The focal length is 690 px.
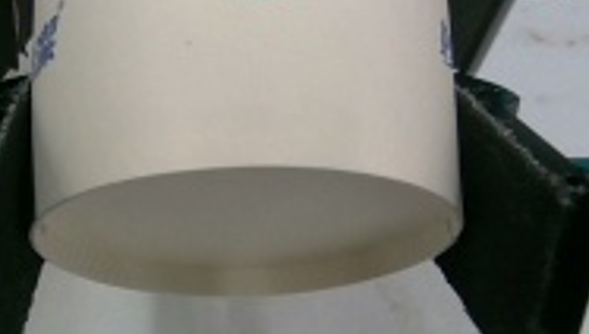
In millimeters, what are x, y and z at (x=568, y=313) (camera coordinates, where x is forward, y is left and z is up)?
(86, -31, -17)

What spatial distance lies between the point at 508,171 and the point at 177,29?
44mm

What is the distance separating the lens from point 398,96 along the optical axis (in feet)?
0.27

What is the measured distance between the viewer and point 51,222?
0.276 ft

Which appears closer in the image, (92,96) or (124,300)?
(92,96)

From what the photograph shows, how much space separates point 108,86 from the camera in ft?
0.25

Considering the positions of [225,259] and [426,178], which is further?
[225,259]

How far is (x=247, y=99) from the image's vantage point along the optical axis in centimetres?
7.4

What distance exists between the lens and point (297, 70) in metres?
0.08

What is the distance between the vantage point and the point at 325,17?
79mm

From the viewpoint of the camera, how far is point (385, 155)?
3.12 inches

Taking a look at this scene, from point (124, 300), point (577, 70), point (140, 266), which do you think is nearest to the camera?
point (140, 266)

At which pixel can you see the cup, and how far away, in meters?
[244, 70], 0.075 meters

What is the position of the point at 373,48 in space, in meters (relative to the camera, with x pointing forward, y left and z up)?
(0.081, -0.009, 0.014)

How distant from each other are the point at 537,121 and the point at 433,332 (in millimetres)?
140

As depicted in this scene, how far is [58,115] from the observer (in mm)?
80
